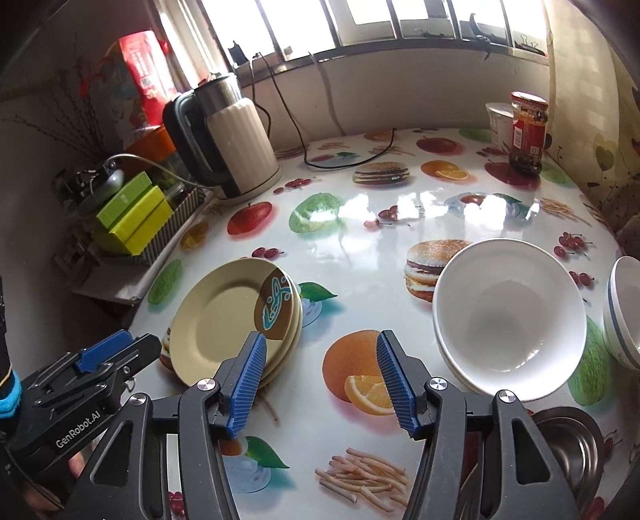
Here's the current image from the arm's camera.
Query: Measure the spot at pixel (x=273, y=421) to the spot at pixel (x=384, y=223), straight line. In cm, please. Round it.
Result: 24 centimetres.
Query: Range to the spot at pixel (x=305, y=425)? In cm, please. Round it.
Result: 17 centimetres.
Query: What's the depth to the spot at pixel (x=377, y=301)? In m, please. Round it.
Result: 0.22 metres.
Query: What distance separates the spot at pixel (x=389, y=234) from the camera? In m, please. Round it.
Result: 0.27 metres.
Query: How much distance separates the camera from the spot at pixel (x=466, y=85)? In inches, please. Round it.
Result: 14 inches.
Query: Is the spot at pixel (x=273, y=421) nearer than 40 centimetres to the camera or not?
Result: Yes.
